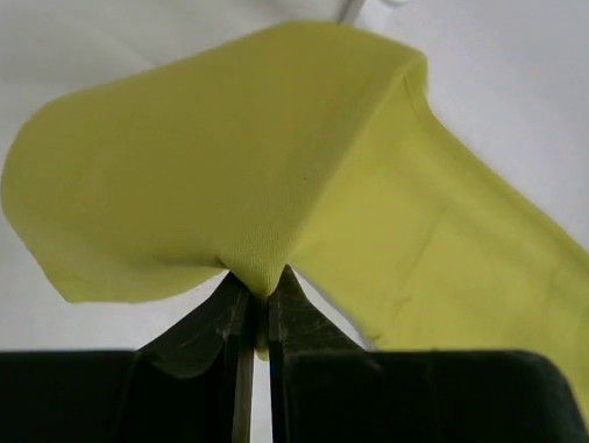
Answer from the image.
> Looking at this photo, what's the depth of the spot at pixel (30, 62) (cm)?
30.6
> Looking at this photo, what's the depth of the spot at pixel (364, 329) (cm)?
45.8
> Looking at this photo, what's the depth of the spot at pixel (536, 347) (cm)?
57.8
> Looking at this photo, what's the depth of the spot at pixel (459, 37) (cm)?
44.0
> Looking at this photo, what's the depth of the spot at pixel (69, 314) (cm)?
35.2
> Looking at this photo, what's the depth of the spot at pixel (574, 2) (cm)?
48.8
